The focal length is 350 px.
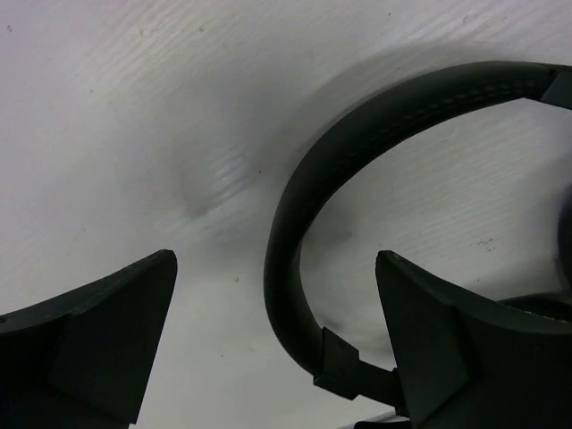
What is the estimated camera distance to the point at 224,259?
184mm

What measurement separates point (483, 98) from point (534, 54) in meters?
0.044

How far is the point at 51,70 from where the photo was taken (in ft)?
0.443

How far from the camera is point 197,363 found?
23.1 cm

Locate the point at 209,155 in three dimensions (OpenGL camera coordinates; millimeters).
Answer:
(-35, 28, -154)

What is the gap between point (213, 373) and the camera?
236 mm

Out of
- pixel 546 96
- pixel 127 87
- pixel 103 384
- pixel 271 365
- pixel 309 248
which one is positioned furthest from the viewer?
pixel 271 365

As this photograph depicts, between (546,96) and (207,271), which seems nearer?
(546,96)

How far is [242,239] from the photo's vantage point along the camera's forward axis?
0.582ft

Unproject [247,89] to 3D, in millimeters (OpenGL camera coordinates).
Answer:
(-17, 52, -139)

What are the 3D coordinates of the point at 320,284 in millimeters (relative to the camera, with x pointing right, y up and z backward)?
(18, -36, -193)

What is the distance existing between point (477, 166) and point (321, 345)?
11.3 centimetres

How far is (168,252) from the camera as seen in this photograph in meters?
0.146

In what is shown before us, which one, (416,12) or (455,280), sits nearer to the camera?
(416,12)

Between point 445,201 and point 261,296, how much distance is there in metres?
0.109

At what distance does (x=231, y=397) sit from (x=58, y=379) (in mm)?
201

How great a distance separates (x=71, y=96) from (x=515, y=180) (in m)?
0.197

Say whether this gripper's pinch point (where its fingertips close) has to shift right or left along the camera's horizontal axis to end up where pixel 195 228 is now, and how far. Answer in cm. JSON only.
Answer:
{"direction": "left", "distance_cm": 4.1}

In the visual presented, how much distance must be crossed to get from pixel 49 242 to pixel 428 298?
183 millimetres

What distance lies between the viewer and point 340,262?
0.185m

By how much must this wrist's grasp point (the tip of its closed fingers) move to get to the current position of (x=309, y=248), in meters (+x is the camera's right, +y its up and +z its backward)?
(0.017, 0.002, -0.030)

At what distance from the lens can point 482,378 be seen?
0.227ft

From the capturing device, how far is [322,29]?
0.419ft

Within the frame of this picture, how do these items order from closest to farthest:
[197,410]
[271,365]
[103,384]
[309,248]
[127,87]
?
1. [103,384]
2. [127,87]
3. [309,248]
4. [271,365]
5. [197,410]

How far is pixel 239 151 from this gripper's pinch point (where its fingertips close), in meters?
0.049

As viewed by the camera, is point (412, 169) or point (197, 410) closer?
point (412, 169)

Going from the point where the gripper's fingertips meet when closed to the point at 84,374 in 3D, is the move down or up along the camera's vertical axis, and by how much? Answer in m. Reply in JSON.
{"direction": "down", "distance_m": 0.021}
